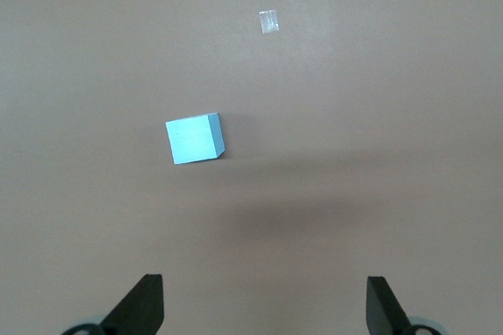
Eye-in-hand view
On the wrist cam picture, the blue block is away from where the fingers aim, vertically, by 58 millimetres up.
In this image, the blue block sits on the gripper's left.
